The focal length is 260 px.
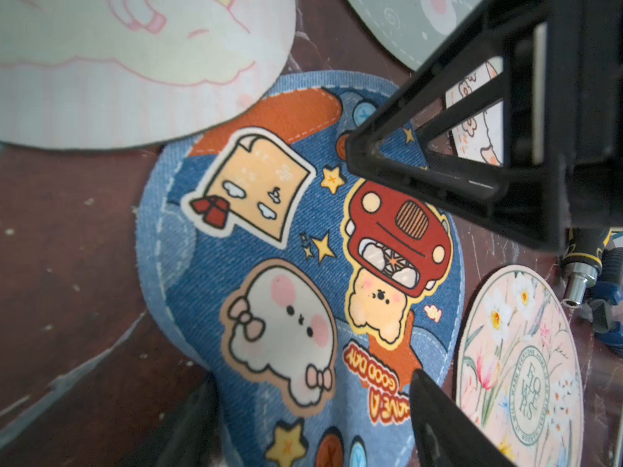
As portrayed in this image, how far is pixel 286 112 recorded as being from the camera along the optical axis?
125 millimetres

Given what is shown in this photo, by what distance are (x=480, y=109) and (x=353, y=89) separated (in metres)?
0.067

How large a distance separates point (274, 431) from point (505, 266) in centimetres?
20.3

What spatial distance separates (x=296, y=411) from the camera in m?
0.102

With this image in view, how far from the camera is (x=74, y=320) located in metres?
0.082

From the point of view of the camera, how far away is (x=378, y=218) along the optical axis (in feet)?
0.459

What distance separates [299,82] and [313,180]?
0.048 metres

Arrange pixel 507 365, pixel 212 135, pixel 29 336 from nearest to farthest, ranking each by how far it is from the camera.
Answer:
1. pixel 29 336
2. pixel 212 135
3. pixel 507 365

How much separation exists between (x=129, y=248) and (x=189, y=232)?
0.77 inches

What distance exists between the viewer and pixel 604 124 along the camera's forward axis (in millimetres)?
52

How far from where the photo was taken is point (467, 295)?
178 mm

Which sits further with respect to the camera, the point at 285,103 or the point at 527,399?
the point at 527,399

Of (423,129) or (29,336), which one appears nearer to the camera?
(29,336)

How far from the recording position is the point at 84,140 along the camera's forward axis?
0.286 ft

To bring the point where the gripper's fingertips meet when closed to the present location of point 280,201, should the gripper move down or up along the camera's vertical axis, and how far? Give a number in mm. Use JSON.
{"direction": "up", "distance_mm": 63}

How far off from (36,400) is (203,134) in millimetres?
95

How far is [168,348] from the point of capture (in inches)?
3.65

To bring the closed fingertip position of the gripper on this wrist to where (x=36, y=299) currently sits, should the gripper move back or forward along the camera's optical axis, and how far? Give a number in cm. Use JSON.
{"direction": "back", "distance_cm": 1.7}

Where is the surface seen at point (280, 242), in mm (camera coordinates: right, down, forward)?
(-13, 4, 113)

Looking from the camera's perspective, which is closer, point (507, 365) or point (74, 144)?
point (74, 144)

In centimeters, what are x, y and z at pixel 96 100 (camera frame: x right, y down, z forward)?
(-7.4, -4.3, 9.0)

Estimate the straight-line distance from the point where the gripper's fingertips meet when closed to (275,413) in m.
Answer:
0.020

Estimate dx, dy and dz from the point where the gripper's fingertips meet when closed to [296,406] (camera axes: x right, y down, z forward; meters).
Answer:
(-0.006, 0.013, 0.007)

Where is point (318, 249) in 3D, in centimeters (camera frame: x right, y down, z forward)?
(0.3, 0.7, 12.2)

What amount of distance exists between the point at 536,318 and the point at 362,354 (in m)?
0.184

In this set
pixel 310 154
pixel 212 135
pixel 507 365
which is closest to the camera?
pixel 212 135

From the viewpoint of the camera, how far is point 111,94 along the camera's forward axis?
3.63 inches
